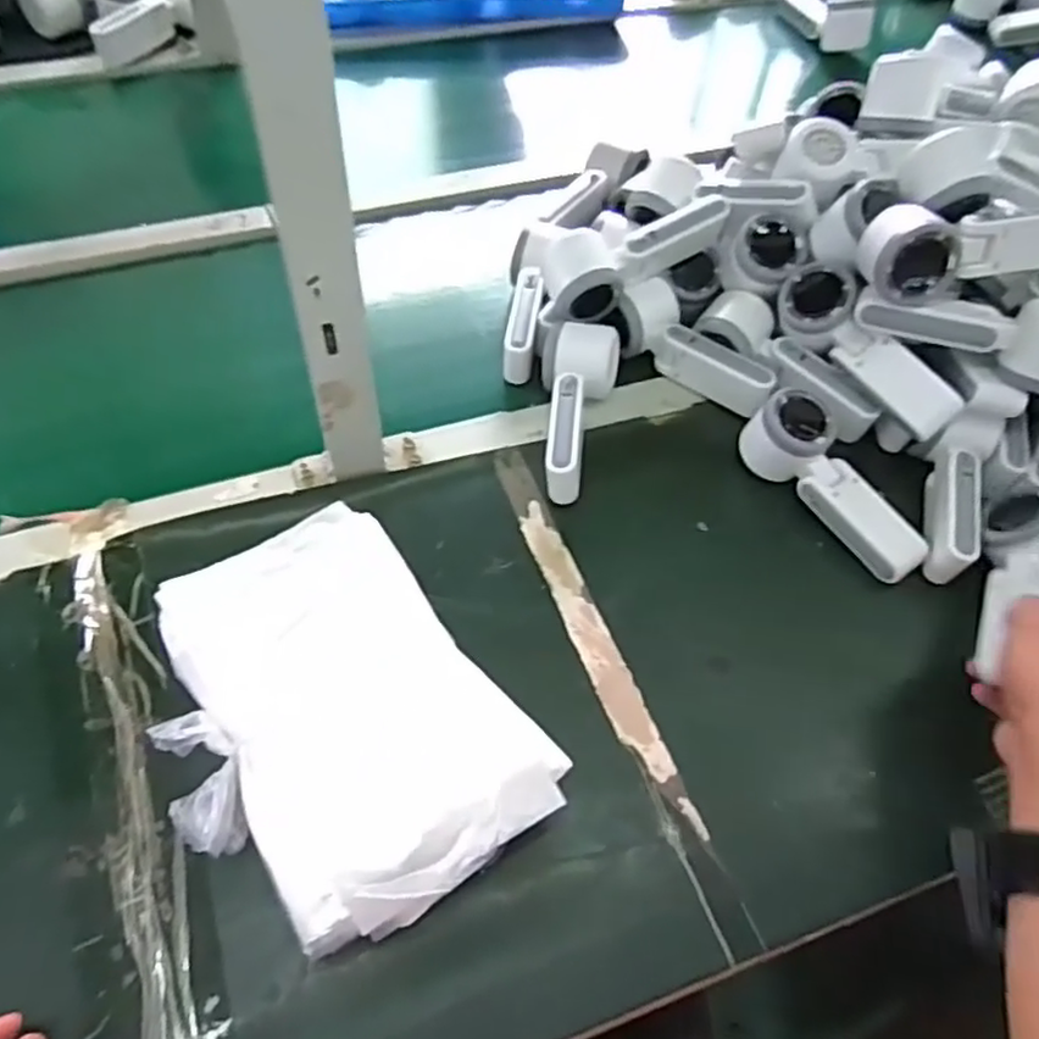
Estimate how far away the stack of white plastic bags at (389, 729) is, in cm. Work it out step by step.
Edges: (162, 582), (427, 913)
Actual size ≈ 26.0 cm
Apparent size = √((427 - 162)² + (913 - 582)²) = 424 px
Focal length ≈ 760 px
Depth = focal length × actual size / apparent size = 760 × 26.0 / 424 = 46.6 cm
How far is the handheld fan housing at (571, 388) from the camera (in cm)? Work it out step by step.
Edges: (587, 323), (570, 505)
Actual size ≈ 14.7 cm
Apparent size = √((587 - 570)² + (505 - 323)²) = 183 px
Depth = focal length × actual size / apparent size = 760 × 14.7 / 183 = 61.0 cm
